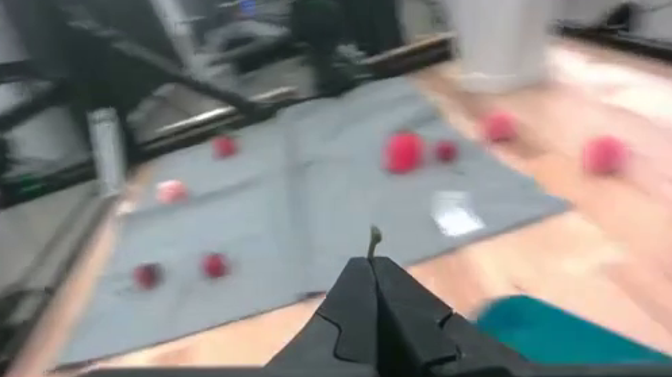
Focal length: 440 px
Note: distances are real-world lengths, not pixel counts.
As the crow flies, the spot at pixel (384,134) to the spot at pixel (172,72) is 37.2 cm.
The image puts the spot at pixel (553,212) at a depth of 34.8 cm.
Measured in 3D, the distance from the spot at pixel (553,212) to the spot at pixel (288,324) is 22.5 cm.
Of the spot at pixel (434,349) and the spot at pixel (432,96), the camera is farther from the spot at pixel (432,96).
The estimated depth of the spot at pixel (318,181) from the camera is 50.5 cm.
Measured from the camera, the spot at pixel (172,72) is 70.0 cm away.
